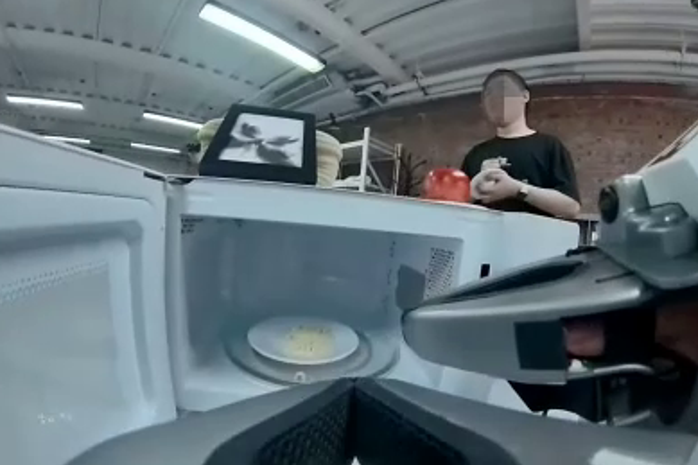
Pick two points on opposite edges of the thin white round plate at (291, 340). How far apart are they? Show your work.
Actual size ≈ 15.0 cm
Edge pixels: (248, 337), (357, 345)
Apparent size = sqrt((357 - 248)^2 + (345 - 337)^2) = 109 px
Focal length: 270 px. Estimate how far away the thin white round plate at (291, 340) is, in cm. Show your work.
Distance = focal length * actual size / apparent size = 270 * 15.0 / 109 = 37.2 cm
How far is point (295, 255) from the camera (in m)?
0.505
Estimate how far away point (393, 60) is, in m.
2.548
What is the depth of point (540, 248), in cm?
27.0
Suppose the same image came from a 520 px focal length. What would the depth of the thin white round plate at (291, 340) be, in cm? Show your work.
Distance = focal length * actual size / apparent size = 520 * 15.0 / 109 = 71.6 cm
